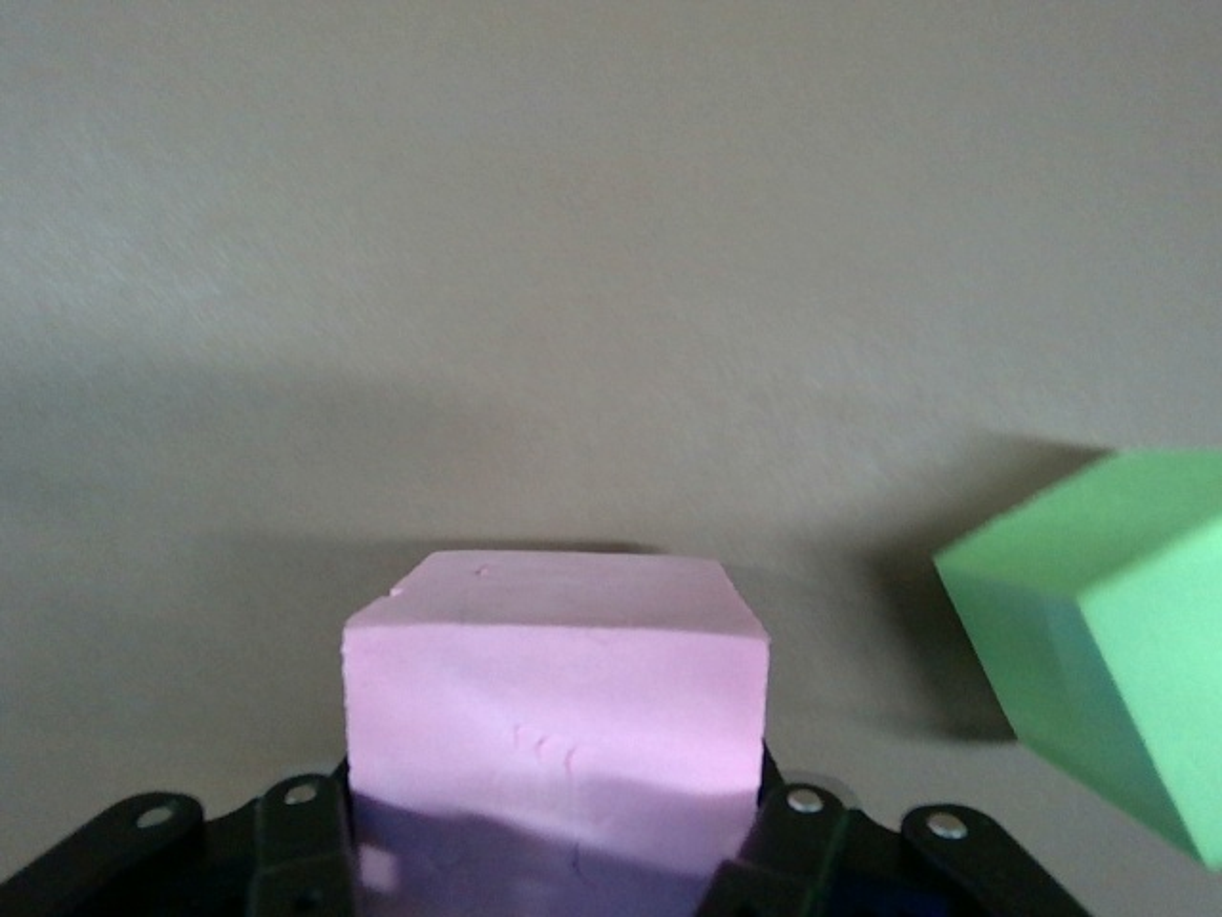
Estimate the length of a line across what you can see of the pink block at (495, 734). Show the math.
True span ≈ 6.1 cm
Edge pixels: (348, 734), (762, 734)
Span in pixels = 762 − 348 = 414 px
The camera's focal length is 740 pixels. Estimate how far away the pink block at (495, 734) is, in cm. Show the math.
Depth = focal length × true span / span in pixels = 740 × 6.1 / 414 = 10.9 cm
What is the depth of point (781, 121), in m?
0.183
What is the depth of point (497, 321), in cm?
18.1
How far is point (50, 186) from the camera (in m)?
0.172
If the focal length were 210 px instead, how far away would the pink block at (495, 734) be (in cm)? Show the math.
Depth = focal length × true span / span in pixels = 210 × 6.1 / 414 = 3.1 cm
